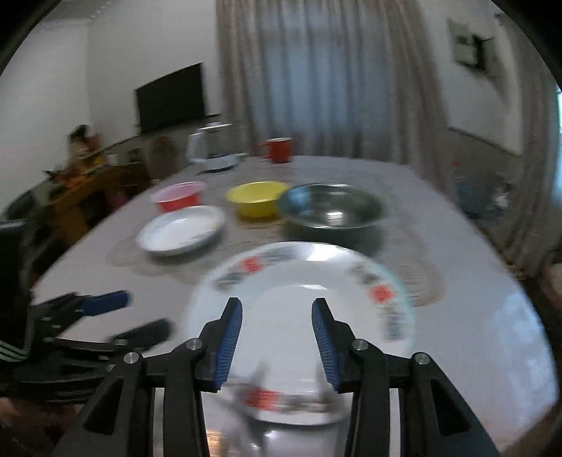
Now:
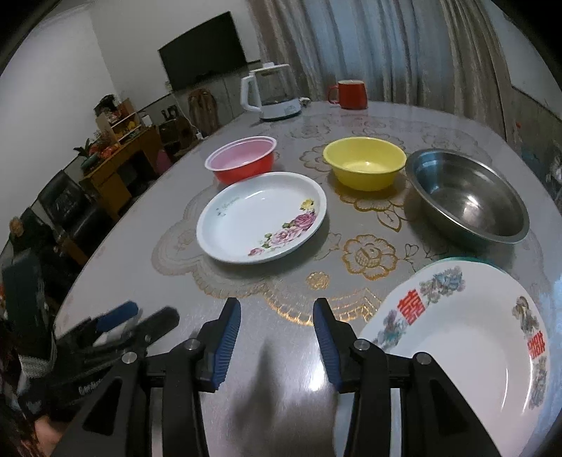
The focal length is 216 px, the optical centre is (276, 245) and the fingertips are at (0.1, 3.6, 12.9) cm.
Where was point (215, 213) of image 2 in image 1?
[151, 230]
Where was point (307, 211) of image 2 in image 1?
[210, 229]
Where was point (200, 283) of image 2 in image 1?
[135, 269]
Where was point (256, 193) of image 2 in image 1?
[181, 219]
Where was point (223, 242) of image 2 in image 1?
[153, 246]
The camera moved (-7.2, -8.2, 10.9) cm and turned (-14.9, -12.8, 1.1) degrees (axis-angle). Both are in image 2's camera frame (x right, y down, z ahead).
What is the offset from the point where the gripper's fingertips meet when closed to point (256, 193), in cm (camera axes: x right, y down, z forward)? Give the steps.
In image 1: (181, 219)
Lens distortion: small
Without the rotation = (181, 219) rotated by (14.9, 12.8, -1.1) degrees = (229, 164)
Disparity in y = 164 - 193 = -29 px
Pixels from centre = 164 - 245 = -81 px
Depth = (focal length * move down - pixels from centre * move ahead) / disparity = (216 * (-8.2) - (-81) * 10.9) / (-29) = (-1771.2 - (-882.9)) / (-29) = -888.3 / (-29) = 30.6 cm
Right of the camera = (x - centre x) * depth / focal length = (256 - 276) * 30.6 / 216 = -2.8 cm
Down from the camera = (y - centre y) * depth / focal length = (193 - 245) * 30.6 / 216 = -7.4 cm
Offset = (right, down, depth) - fingertips = (-2.8, -7.4, 30.6) - (0.1, 3.6, 12.9) = (-2.9, -11.0, 17.7) cm
If I closed now, would that point be between the fingertips? no
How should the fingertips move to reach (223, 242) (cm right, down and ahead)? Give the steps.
In image 1: (153, 246)
Lens distortion: noticeable, but triangulation still works here
Without the rotation = (153, 246) rotated by (14.9, 12.8, -1.1) degrees = (208, 193)
Disparity in y = 193 - 242 = -49 px
Pixels from centre = 193 - 245 = -52 px
Depth = (focal length * move down - pixels from centre * move ahead) / disparity = (216 * (-8.2) - (-52) * 10.9) / (-49) = (-1771.2 - (-566.8)) / (-49) = -1204.4 / (-49) = 24.6 cm
Right of the camera = (x - centre x) * depth / focal length = (223 - 276) * 24.6 / 216 = -6.0 cm
Down from the camera = (y - centre y) * depth / focal length = (242 - 245) * 24.6 / 216 = -0.3 cm
Offset = (right, down, depth) - fingertips = (-6.0, -0.3, 24.6) - (0.1, 3.6, 12.9) = (-6.1, -3.9, 11.7) cm
If I closed now, would that point be between the fingertips? no
